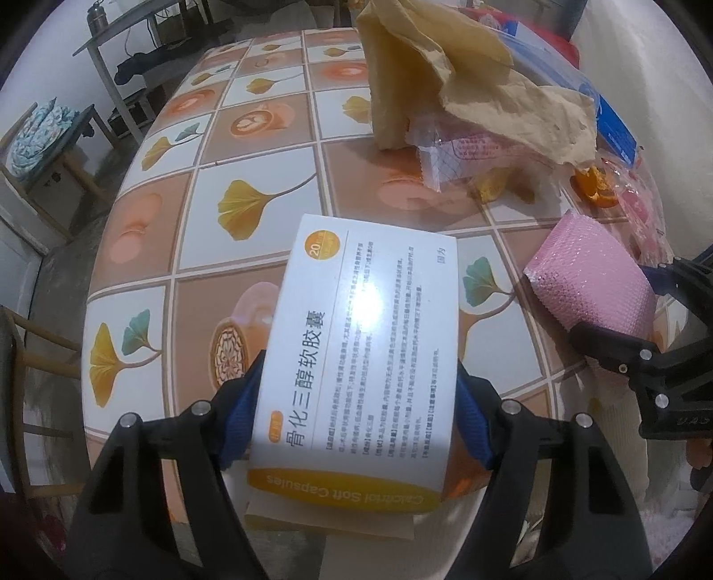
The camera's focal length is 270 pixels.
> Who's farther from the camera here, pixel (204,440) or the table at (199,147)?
The table at (199,147)
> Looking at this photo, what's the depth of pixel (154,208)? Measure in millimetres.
About 164 mm
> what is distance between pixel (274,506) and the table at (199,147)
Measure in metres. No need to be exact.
About 0.27 m
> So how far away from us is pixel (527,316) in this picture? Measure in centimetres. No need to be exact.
About 14 cm
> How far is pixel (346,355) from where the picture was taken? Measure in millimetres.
About 94 mm
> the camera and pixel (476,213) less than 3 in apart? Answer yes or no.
No
